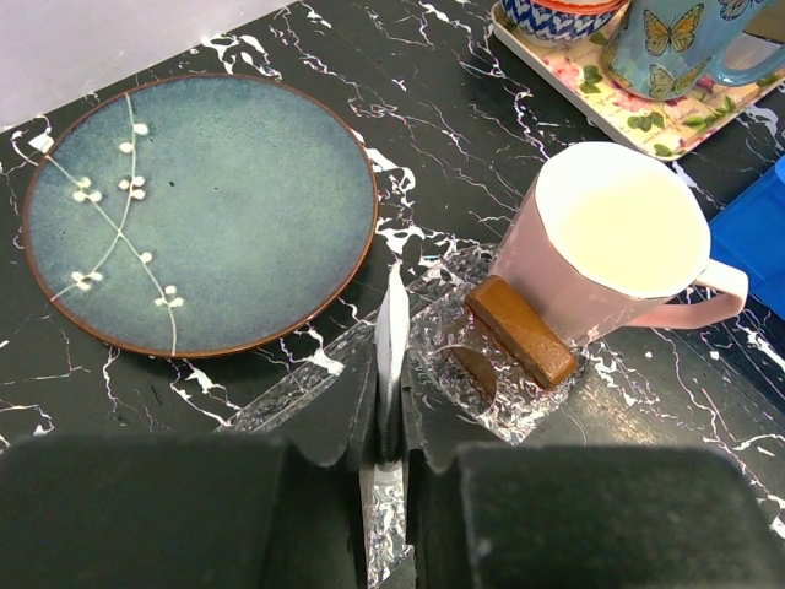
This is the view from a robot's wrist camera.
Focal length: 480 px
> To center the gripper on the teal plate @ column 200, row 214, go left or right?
That's left.
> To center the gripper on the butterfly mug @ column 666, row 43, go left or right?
That's right.
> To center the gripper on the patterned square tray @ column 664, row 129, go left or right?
That's right.
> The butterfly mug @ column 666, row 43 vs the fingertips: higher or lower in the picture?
In the picture, the butterfly mug @ column 666, row 43 appears higher than the fingertips.
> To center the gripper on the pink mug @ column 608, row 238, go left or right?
That's right.
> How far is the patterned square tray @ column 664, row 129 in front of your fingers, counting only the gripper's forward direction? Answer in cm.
It's 29.3 cm.
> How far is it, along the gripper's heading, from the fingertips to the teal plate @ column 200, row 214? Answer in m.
Around 0.163 m to go.
